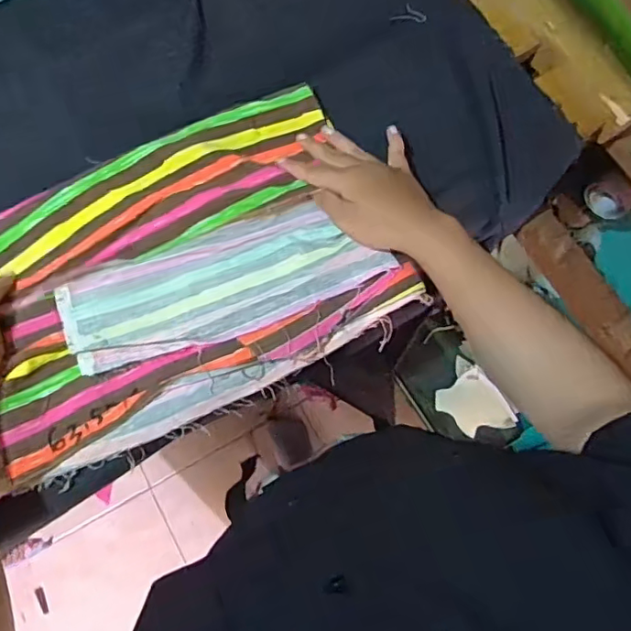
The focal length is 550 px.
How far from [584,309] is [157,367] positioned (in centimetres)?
40.6

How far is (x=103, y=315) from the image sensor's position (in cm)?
46.5

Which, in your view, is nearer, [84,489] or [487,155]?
[84,489]

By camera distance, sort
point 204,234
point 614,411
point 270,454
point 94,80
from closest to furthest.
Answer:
point 614,411, point 204,234, point 94,80, point 270,454

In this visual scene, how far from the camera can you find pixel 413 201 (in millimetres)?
471

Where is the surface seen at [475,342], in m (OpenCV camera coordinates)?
(0.129, 0.021, 0.459)

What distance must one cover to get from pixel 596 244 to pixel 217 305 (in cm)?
62.0

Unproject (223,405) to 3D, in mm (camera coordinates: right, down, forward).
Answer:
(-79, 75, 463)

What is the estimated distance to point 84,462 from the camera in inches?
17.28

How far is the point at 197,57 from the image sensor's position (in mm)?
569

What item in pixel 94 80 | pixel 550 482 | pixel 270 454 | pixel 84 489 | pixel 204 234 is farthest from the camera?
pixel 270 454

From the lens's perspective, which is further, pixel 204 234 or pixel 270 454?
pixel 270 454

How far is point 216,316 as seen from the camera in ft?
1.552

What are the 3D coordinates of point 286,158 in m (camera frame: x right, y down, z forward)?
(-0.028, -0.146, 0.512)

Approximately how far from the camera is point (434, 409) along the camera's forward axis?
76.0 centimetres

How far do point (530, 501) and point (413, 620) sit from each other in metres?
0.085

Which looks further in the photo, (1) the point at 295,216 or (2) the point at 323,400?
(2) the point at 323,400

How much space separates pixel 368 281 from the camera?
0.487 m

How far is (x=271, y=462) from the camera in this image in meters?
1.316

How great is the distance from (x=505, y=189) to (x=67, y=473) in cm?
46.5

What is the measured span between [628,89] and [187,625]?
2.041ft

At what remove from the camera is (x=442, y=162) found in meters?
0.540

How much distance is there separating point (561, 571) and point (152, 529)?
117.9 centimetres
